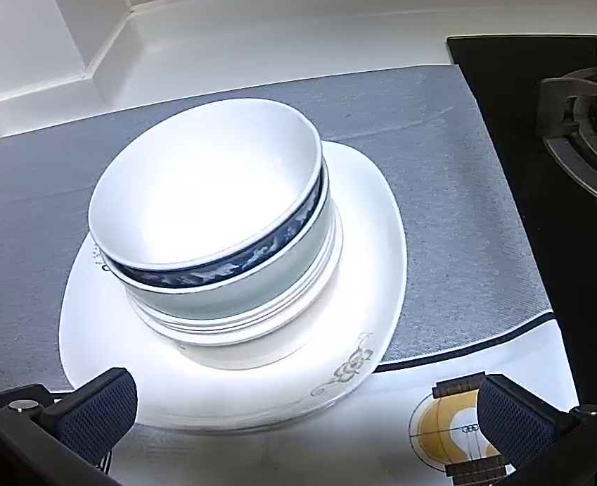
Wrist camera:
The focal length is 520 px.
<question>How far back from the blue-banded white bowl located at (208, 196) is the spot at (474, 193) along the optical axis?</question>
<answer>79 mm</answer>
<question>Quick one: depth of the grey mat located at (467, 215)?</question>
<answer>351 mm</answer>
<question>depth from camera for the spot at (240, 352)</question>
<answer>267 mm</answer>
<question>Find the depth of the spot at (293, 96).</question>
<answer>476 mm</answer>
<question>Camera-to-spot at (149, 401) range?</question>
<answer>275 mm</answer>
